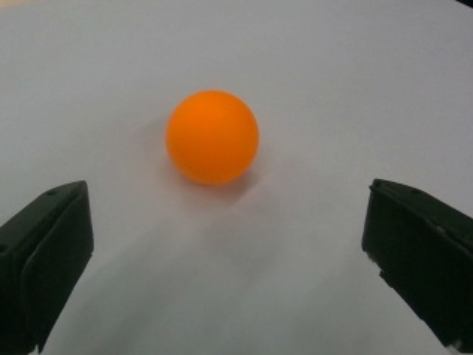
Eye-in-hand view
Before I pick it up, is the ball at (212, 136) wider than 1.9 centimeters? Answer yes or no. Yes.
